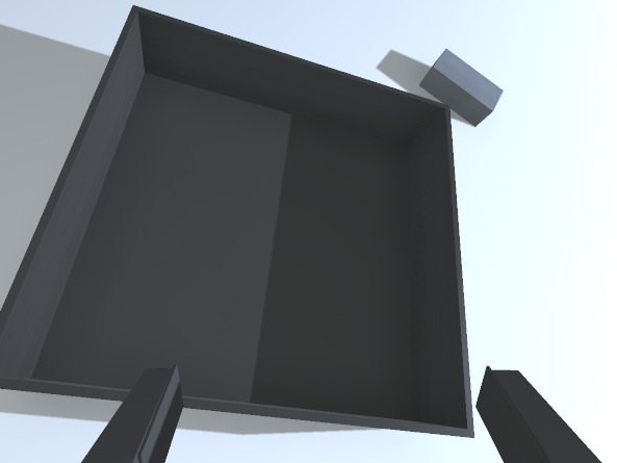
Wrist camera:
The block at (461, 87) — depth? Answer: about 0.424 m
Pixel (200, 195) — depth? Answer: about 0.312 m
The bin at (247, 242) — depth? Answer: about 0.310 m
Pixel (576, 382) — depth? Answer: about 0.361 m
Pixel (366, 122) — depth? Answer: about 0.373 m
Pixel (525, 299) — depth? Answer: about 0.379 m
